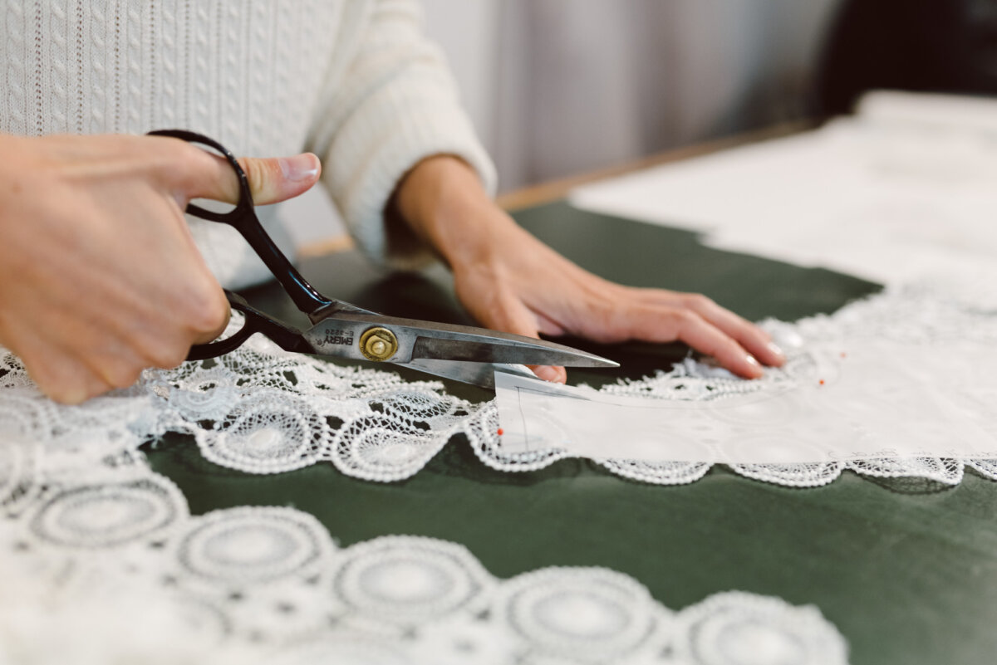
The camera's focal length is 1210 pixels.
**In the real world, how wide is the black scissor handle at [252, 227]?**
Approx. 34 mm

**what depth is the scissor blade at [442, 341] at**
Approx. 513 mm

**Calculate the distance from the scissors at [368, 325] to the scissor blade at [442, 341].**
Approx. 32 mm

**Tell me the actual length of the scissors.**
Approx. 218 mm

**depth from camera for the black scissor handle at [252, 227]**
Approx. 497 mm

